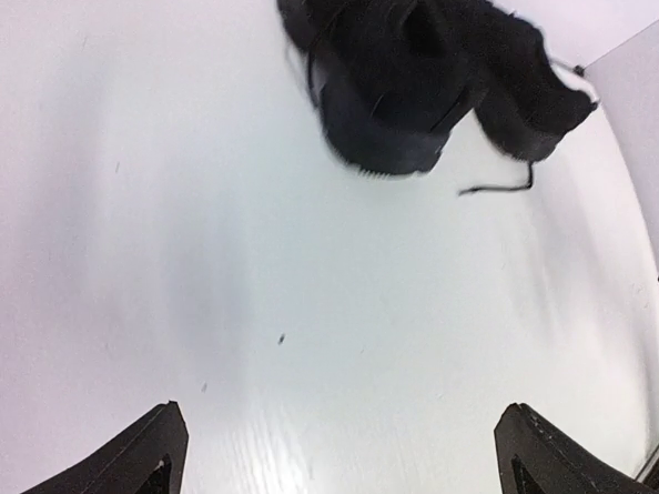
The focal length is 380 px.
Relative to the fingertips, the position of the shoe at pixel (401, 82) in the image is higher.
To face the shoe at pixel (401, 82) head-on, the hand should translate 3.5 cm to the right and 7.8 cm up.
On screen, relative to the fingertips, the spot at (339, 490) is lower.
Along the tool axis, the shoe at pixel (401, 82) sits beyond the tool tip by 19.0 cm.
